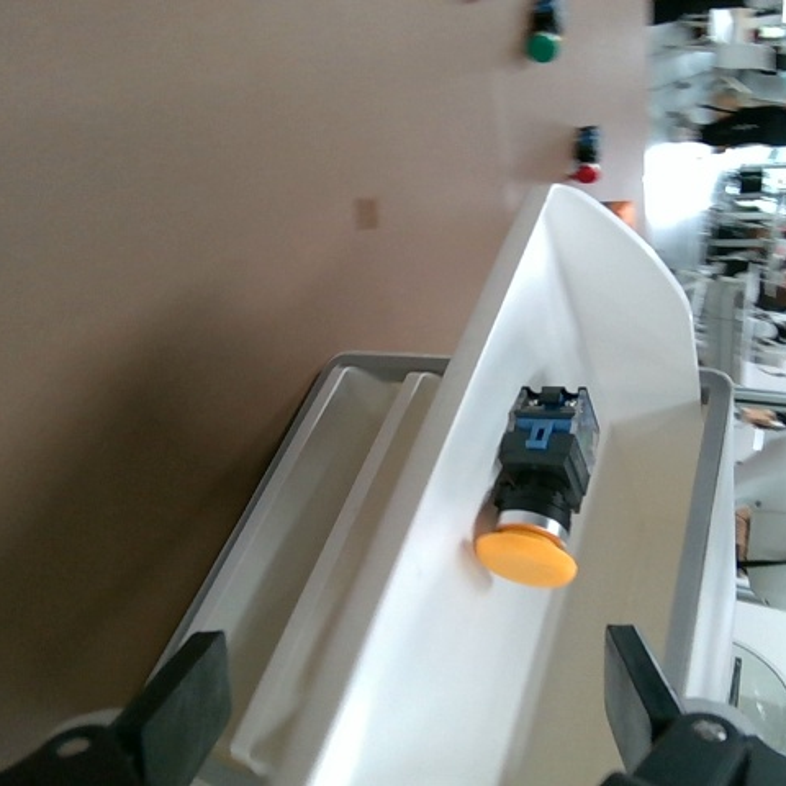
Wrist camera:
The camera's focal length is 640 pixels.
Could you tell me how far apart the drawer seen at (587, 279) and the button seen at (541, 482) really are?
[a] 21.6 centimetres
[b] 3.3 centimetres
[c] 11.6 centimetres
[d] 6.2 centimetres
c
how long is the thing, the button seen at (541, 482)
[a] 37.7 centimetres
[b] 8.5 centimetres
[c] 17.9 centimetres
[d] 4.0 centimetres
b
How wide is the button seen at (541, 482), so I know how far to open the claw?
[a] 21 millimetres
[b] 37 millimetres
b
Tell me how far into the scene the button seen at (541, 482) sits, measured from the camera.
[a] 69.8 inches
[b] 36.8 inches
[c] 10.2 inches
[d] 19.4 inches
c
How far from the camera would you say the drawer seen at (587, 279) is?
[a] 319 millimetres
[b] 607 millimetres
a
